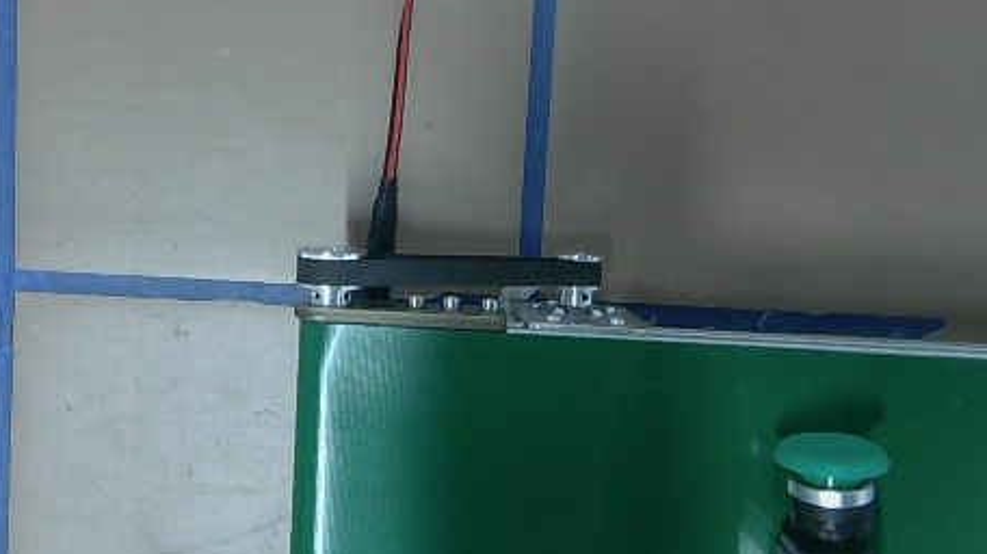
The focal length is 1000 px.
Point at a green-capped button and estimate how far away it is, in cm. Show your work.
Pixel: (827, 459)
Opposite edges: (775, 460), (888, 460)
Span in pixels = 888 - 775 = 113 px
True span ≈ 4.0 cm
Distance = focal length · true span / span in pixels = 1000 · 4.0 / 113 = 35.4 cm
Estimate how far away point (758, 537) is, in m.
0.385
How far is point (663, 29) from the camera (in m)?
0.444
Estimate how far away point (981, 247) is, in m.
0.448
